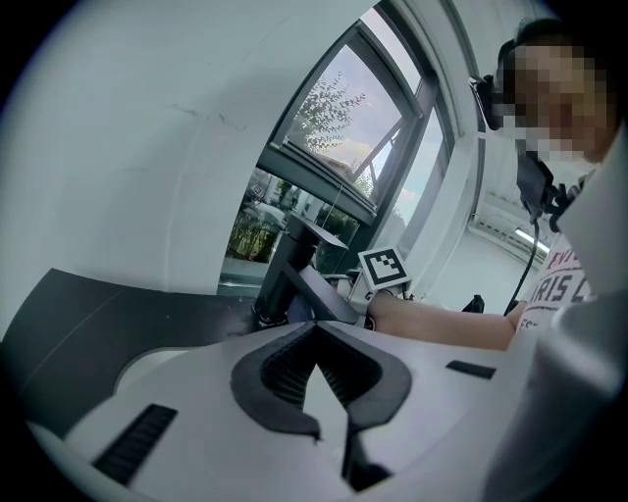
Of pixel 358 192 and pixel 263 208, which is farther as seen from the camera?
pixel 358 192

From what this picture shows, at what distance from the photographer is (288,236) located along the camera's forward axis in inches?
8.04

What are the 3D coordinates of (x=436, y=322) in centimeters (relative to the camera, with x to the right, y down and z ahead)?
(17.1, 10.1, 16.2)

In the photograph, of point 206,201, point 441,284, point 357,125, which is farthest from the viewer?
point 441,284

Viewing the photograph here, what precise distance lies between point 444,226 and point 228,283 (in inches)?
71.97

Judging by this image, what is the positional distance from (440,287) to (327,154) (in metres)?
3.421

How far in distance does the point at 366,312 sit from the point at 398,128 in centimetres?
113.9

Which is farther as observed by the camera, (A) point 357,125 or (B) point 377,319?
(A) point 357,125

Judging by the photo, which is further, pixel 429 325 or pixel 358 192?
pixel 358 192

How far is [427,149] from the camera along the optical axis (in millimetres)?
1033

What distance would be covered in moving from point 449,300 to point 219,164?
3.859m

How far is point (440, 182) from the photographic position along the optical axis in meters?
1.412

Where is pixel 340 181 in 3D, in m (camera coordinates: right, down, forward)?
(0.114, -0.301, 0.615)

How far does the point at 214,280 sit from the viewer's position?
24.6 cm

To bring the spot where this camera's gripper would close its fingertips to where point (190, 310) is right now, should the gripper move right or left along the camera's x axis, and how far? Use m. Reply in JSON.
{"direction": "left", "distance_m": 0.196}

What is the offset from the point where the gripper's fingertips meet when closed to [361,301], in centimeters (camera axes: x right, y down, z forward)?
(5.8, 1.8, 8.6)

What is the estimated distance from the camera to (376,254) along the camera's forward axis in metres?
0.224

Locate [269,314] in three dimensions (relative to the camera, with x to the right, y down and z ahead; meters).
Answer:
(-0.074, 0.106, 0.228)

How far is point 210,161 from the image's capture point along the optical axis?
164 mm

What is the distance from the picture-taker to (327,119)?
508 millimetres

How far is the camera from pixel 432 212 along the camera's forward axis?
126.4cm

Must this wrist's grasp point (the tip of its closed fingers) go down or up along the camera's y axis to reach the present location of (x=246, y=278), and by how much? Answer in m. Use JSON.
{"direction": "down", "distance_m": 0.097}

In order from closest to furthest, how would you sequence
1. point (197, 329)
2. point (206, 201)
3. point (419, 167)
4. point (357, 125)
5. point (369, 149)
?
point (197, 329), point (206, 201), point (357, 125), point (369, 149), point (419, 167)

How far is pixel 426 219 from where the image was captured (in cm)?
137.9

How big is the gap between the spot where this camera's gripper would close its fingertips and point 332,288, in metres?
0.085

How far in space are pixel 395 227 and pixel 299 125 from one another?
51.94 inches
